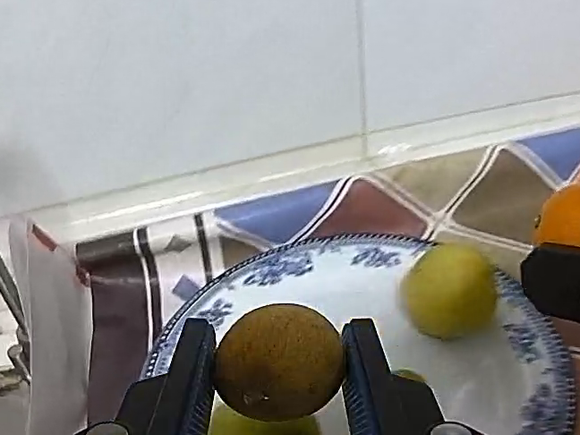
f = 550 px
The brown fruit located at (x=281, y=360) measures 0.026 m across.
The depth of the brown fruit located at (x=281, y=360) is 0.106 m.
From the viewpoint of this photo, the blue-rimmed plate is 0.251 m away.
